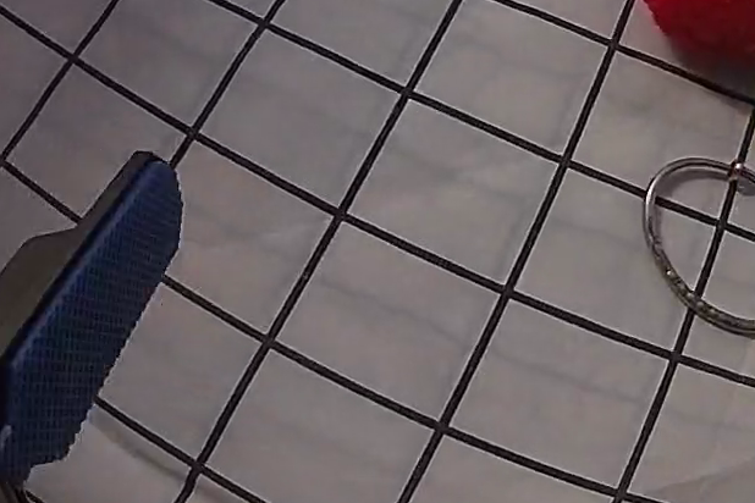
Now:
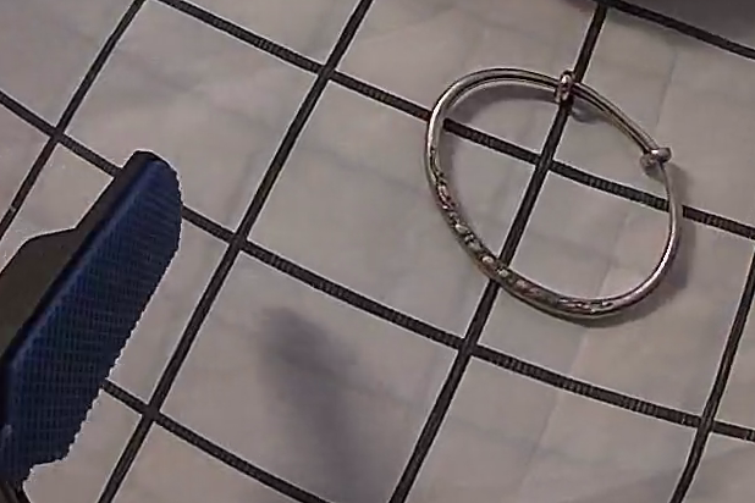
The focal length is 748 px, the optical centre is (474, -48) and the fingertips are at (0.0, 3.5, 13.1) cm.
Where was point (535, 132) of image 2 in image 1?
[714, 203]
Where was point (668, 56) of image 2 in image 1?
out of view
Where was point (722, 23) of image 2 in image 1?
out of view
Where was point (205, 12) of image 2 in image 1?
[462, 113]
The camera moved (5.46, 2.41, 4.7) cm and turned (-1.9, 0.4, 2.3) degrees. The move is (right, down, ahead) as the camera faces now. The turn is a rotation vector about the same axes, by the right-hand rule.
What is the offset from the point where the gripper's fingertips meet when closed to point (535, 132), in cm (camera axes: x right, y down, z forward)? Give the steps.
Same point in image 1: (714, 203)
Lens distortion: too large to triangulate
Estimated depth ≈ 14.3 cm
Right of the camera = (x - centre x) · depth / focal length = (535 - 474) · 14.3 / 748 = 1.2 cm
Down from the camera = (y - centre y) · depth / focal length = (132 - (-48)) · 14.3 / 748 = 3.4 cm
Offset = (right, down, depth) - fingertips = (1.2, 3.4, 14.3) - (0.0, 3.5, 13.1) = (1.2, -0.1, 1.2) cm
If I closed now, would that point be between the fingertips? maybe
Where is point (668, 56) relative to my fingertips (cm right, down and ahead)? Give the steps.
Same point in image 1: out of view, so can't triangulate
Estimated depth ≈ 15.2 cm
Right of the camera ≈ 4.1 cm
Down from the camera ≈ 2.2 cm
Offset = (right, down, depth) - fingertips = (4.1, 2.2, 15.2) - (0.0, 3.5, 13.1) = (4.1, -1.3, 2.1) cm
If I closed now, would that point be between the fingertips? no
